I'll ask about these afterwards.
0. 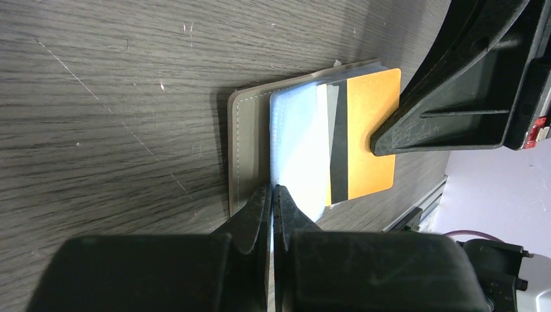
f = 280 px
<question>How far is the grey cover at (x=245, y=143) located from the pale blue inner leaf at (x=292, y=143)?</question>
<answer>approx 28 mm</answer>
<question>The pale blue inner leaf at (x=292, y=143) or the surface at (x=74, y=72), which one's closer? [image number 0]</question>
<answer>It's the surface at (x=74, y=72).</answer>
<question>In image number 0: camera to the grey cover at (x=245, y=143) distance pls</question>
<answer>It's roughly 132 mm from the lens.</answer>
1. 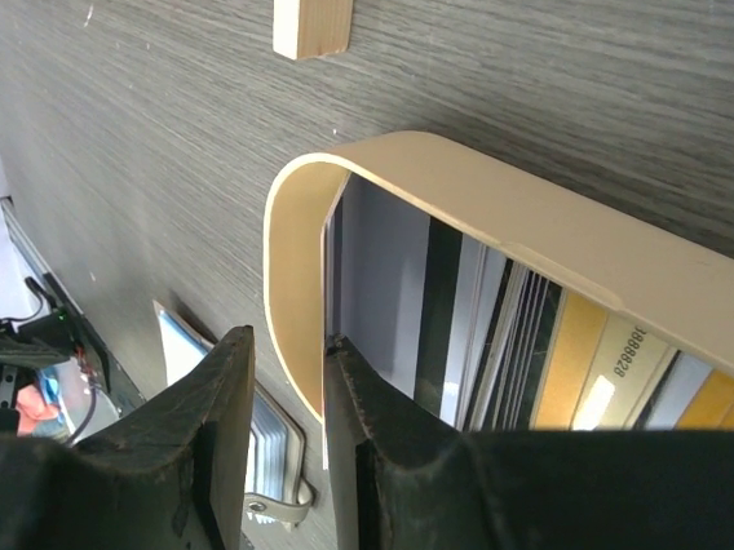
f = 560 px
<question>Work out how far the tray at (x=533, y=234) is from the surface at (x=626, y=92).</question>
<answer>Roughly 41 mm in a straight line.</answer>
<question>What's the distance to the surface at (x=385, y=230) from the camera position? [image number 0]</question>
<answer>Depth: 379 mm.</answer>
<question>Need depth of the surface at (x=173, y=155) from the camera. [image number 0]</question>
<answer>That's 112 mm.</answer>
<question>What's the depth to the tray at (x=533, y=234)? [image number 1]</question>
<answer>Around 124 mm.</answer>
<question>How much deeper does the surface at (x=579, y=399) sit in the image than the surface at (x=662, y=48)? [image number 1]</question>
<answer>29 mm farther.</answer>
